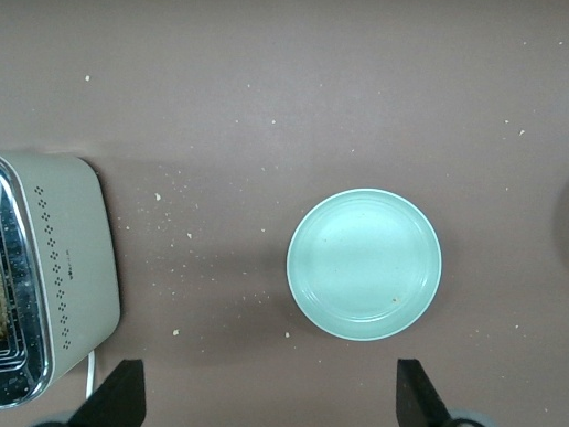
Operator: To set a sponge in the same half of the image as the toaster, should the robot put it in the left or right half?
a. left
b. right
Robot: a. left
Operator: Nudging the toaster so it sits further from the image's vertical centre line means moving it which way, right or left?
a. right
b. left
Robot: b. left
